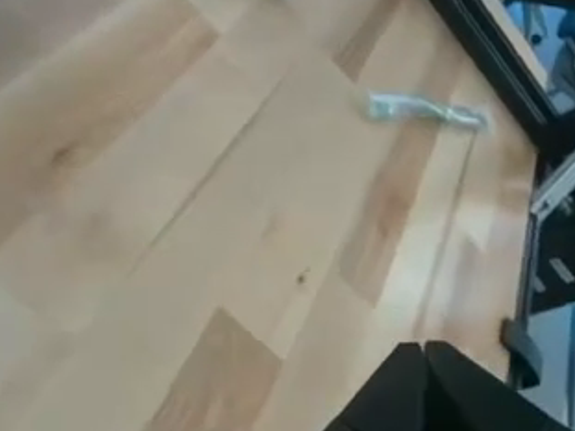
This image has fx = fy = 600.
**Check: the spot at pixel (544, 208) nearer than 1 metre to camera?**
Yep.

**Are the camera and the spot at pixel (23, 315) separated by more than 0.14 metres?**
Yep.

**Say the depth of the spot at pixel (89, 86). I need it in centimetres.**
About 30.0 centimetres.

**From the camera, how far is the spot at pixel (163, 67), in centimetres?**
About 33.4 centimetres.

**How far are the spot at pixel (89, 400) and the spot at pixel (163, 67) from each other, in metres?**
About 0.177 metres.

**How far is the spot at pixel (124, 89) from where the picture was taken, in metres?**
About 0.311 metres.

